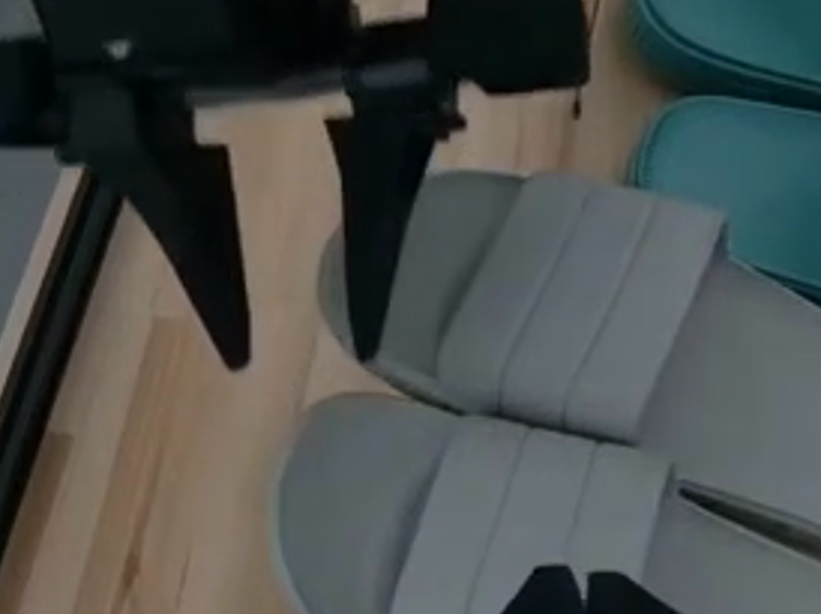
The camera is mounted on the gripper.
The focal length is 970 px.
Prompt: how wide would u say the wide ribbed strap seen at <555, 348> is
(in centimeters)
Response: 7.2 centimetres

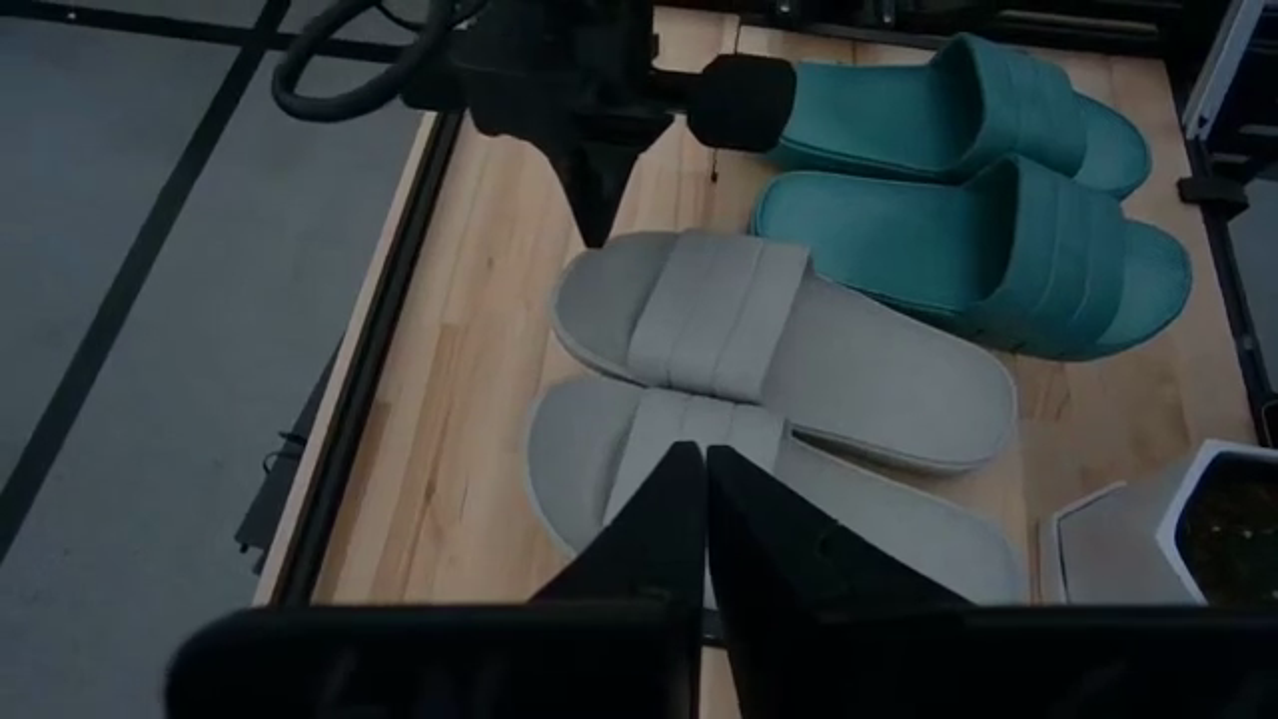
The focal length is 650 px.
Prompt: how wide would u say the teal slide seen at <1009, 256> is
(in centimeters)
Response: 10.4 centimetres

